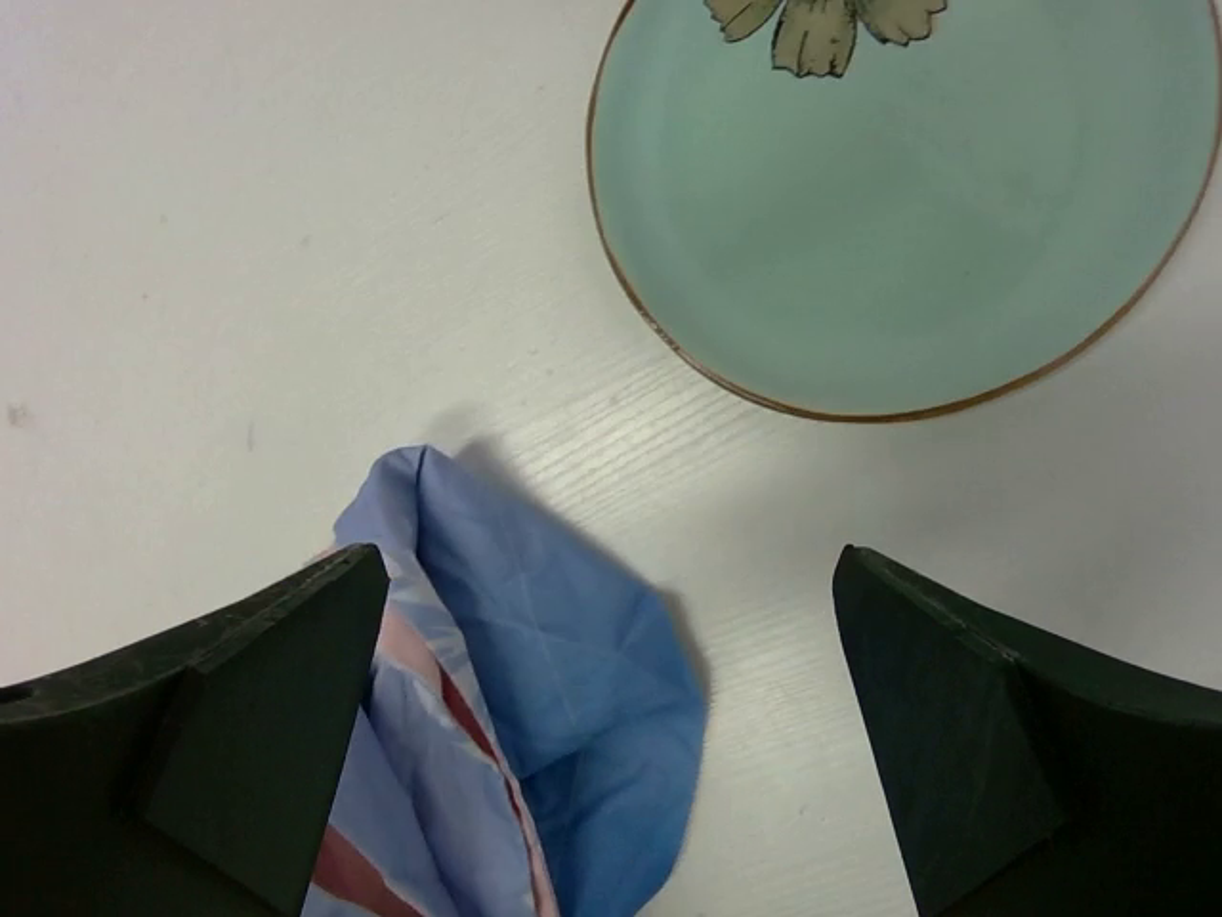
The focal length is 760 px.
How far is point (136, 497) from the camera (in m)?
0.370
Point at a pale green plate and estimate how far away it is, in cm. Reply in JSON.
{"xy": [898, 213], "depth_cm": 26.0}
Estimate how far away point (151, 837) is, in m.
0.076
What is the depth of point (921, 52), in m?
0.256
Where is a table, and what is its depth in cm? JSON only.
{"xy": [231, 230], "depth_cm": 35.0}
